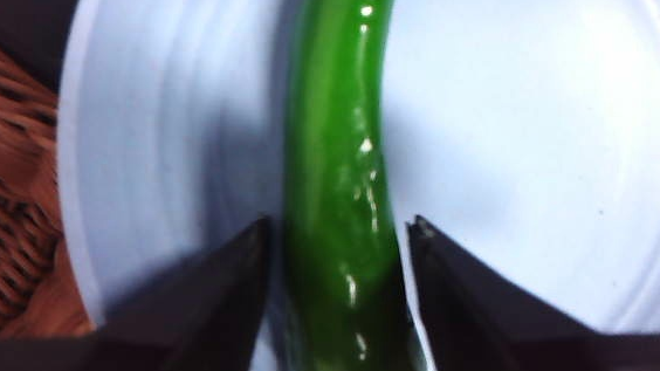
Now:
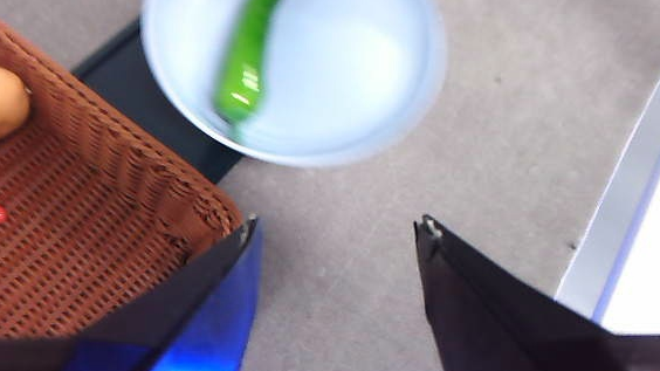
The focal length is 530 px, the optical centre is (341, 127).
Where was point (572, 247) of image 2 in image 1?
out of view
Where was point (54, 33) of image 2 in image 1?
out of view
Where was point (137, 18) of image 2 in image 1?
out of view
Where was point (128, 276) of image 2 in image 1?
out of view
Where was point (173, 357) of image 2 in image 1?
on the gripper
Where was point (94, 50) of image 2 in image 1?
out of view
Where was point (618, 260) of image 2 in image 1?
out of view
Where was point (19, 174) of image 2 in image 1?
out of view
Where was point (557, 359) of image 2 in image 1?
on the gripper
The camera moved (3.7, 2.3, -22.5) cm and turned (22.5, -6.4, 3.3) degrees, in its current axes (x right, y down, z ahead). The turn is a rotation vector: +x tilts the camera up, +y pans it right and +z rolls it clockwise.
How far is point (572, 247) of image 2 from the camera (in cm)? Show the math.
Same point in image 1: out of view, so can't triangulate
Depth ≈ 43.5 cm
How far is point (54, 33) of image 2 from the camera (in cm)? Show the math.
Same point in image 1: out of view, so can't triangulate
Depth ≈ 48.4 cm
